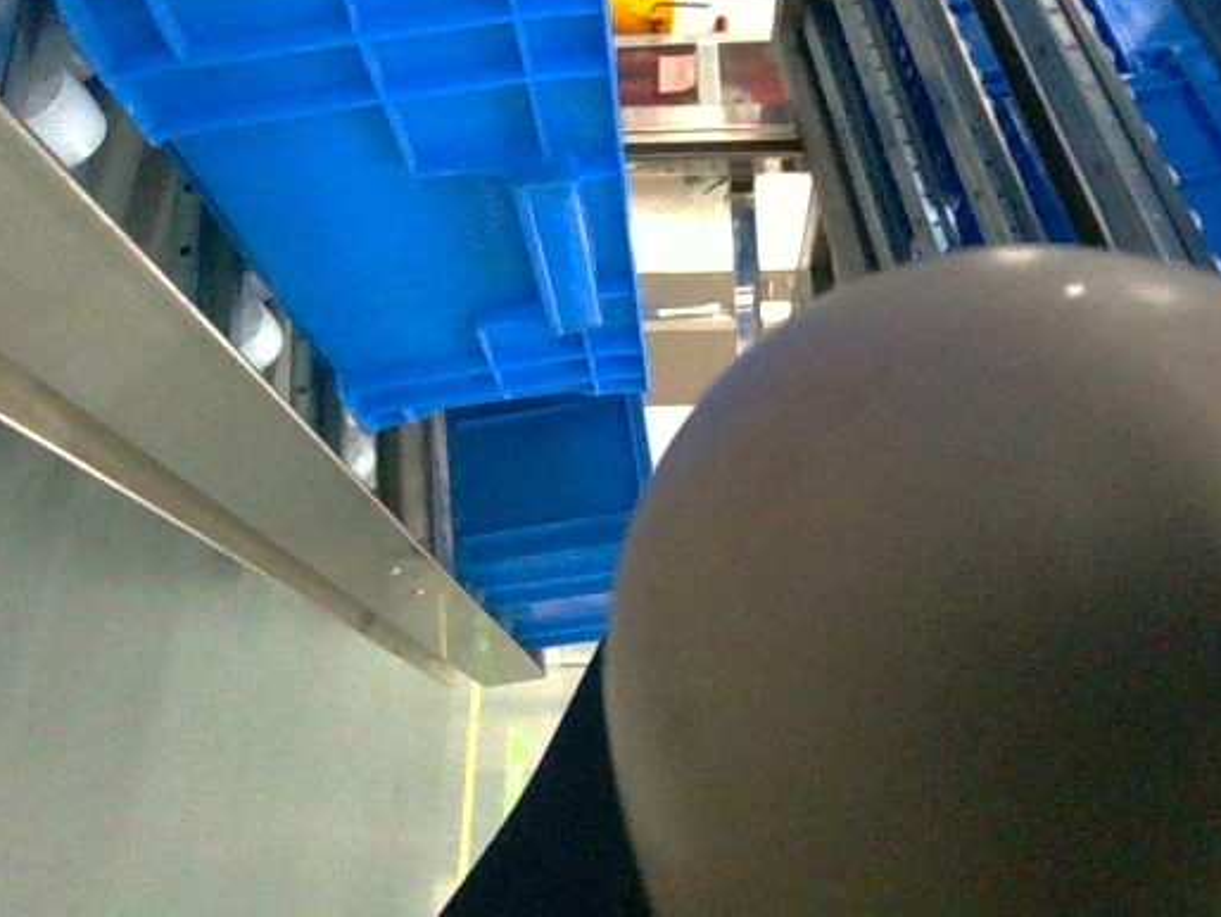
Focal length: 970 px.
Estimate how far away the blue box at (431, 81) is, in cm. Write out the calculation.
Actual size: about 14.9 cm
Opposite edges: (131, 114), (610, 62)
Apparent size = sqrt((610 - 131)^2 + (114 - 62)^2) = 482 px
Distance = focal length * actual size / apparent size = 970 * 14.9 / 482 = 30.0 cm
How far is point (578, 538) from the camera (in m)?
0.748
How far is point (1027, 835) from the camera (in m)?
0.069
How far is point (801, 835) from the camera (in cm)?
7.5
